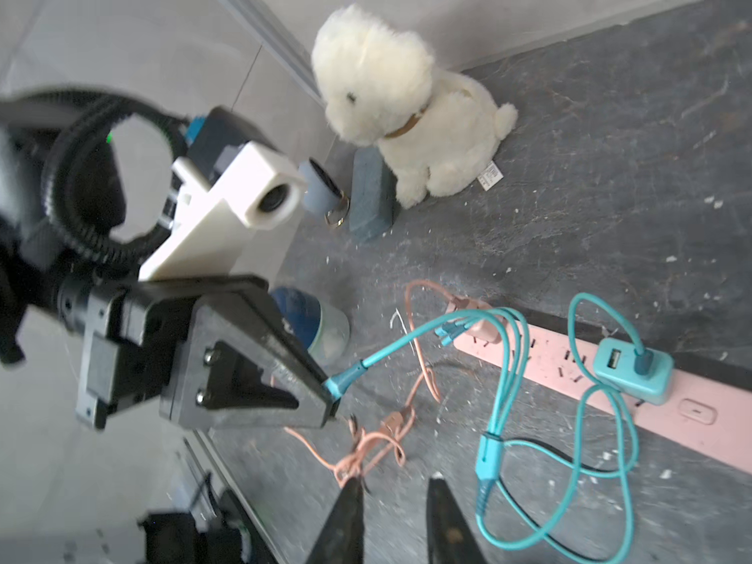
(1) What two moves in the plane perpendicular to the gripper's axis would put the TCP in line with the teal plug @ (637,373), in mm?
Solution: right: 148 millimeters, then down: 43 millimeters
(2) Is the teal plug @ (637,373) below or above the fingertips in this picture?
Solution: above
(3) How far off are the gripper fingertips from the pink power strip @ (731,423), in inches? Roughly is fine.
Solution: ~9 inches
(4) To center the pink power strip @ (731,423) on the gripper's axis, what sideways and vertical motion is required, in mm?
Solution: right: 207 millimeters, then down: 70 millimeters
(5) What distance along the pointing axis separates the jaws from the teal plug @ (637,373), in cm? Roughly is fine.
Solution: ~11 centimeters
